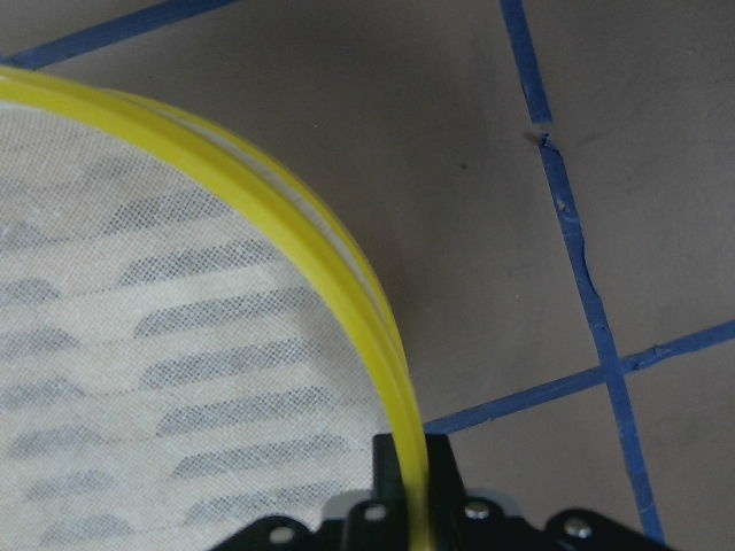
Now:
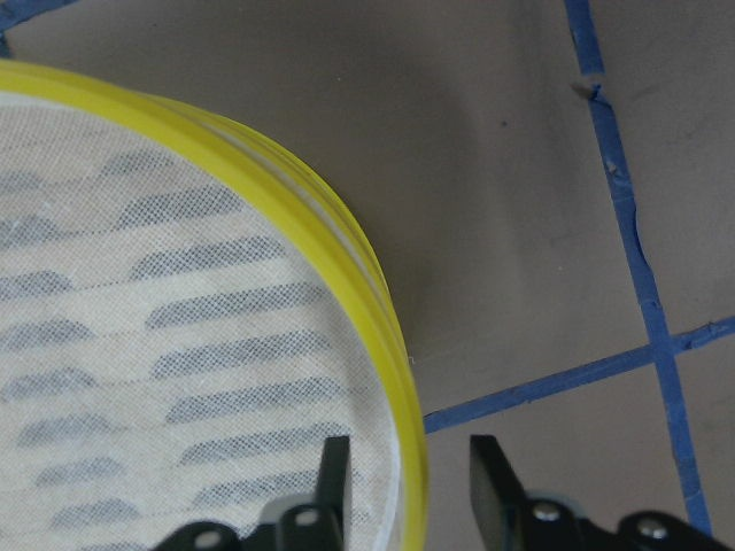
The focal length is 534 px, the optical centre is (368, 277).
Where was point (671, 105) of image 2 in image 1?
[612, 150]
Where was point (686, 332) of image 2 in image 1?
[633, 354]
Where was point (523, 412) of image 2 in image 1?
[486, 429]
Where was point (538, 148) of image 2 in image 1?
[495, 188]
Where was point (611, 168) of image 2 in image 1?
[561, 206]
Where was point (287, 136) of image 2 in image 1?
hidden
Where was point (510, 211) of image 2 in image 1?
[471, 244]
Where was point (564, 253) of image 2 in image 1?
[521, 282]
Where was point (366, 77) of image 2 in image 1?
[341, 125]
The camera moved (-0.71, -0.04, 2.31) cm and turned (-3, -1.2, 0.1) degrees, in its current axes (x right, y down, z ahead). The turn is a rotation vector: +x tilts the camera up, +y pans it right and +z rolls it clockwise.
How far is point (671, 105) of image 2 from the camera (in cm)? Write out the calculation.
In image 1: (612, 150)
Lens distortion: small
Corrected for the turn = (612, 150) rotated by (3, 1.2, -0.1) degrees = (629, 118)
Disparity in x = 629 − 671 = -42 px
Pixels from centre = 629 − 368 = 261 px
Depth = (focal length × move right − pixels from centre × move ahead) ÷ disparity = (534 × (-0.71) − 261 × 2.31) ÷ (-42) = (-379.14 − 602.91) ÷ (-42) = -982.05 ÷ (-42) = 23.4 cm
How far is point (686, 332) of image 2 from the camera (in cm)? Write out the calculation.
In image 1: (633, 354)
Lens distortion: small
Corrected for the turn = (633, 354) rotated by (3, 1.2, -0.1) degrees = (646, 326)
Disparity in x = 646 − 686 = -40 px
Pixels from centre = 646 − 368 = 278 px
Depth = (focal length × move right − pixels from centre × move ahead) ÷ disparity = (534 × (-0.71) − 278 × 2.31) ÷ (-40) = (-379.14 − 642.18) ÷ (-40) = -1021.32 ÷ (-40) = 25.5 cm
